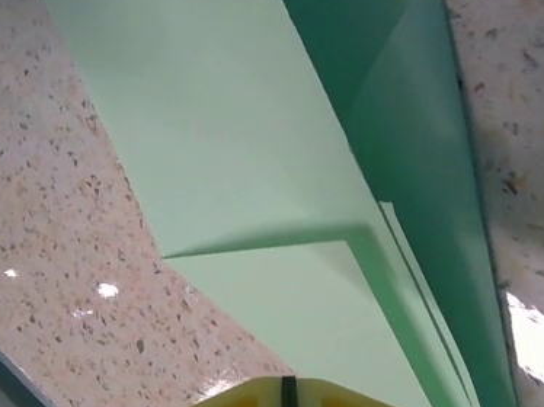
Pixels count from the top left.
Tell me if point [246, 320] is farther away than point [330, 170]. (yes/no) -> Yes.
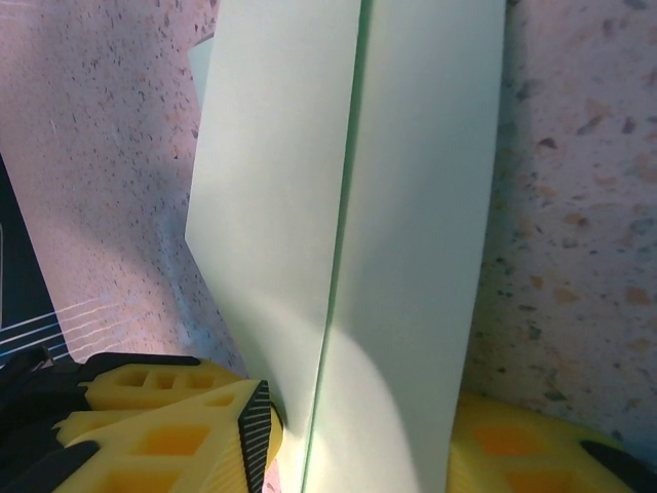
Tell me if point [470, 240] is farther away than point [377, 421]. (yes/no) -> No.
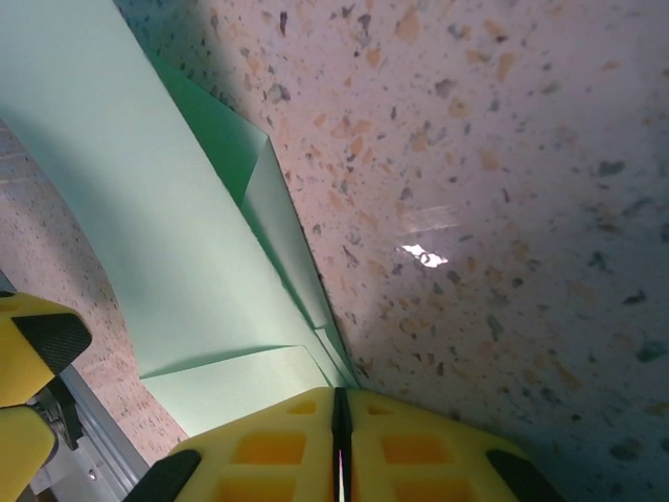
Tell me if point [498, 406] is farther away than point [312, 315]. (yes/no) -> No.
